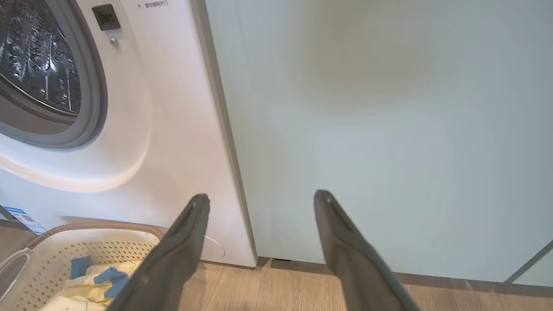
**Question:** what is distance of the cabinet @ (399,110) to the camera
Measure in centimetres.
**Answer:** 24.1 centimeters

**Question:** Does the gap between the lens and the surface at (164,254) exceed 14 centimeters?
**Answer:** no

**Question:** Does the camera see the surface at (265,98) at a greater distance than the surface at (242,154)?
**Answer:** no

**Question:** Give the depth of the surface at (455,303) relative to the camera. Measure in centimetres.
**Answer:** 46.2 centimeters

